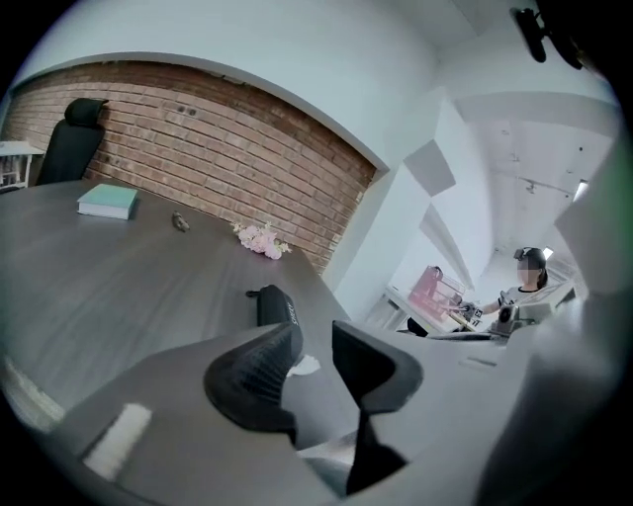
the spot at [193, 205] depth (from camera): 23.8 inches.
the case located at [278, 304] observed depth: 9.2 inches.
depth at the spot at [366, 289]: 37.4 inches.
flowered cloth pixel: No flowered cloth in this image.
